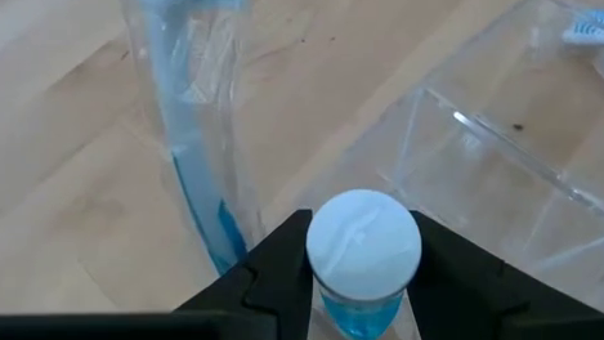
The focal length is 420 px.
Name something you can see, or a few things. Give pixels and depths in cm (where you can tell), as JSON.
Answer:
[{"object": "wrapped toothbrush", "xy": [188, 70]}, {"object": "clear plastic cup", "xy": [526, 161]}, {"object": "white cap", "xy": [362, 246], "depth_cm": 8.1}]

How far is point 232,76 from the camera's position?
0.218m

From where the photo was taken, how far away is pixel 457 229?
177 millimetres

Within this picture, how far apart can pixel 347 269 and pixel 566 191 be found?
5.76 inches

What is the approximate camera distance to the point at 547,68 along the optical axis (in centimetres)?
20.0

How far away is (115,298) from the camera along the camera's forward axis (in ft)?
0.601

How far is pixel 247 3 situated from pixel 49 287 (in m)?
0.173

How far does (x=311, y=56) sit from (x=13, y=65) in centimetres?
16.7

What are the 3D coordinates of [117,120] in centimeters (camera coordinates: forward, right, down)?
(21.5, -9.4, -2.6)

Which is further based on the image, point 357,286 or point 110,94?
point 110,94

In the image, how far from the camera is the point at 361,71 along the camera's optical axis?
0.211m

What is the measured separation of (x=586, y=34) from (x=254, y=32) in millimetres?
174

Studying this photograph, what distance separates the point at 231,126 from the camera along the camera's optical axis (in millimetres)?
207

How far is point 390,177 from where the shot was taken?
0.189m

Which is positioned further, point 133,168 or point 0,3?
point 0,3

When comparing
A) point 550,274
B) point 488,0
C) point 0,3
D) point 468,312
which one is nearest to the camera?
point 468,312

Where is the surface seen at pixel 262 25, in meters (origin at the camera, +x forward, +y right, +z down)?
(0.228, -0.022, -0.080)

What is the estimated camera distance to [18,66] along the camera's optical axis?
234mm
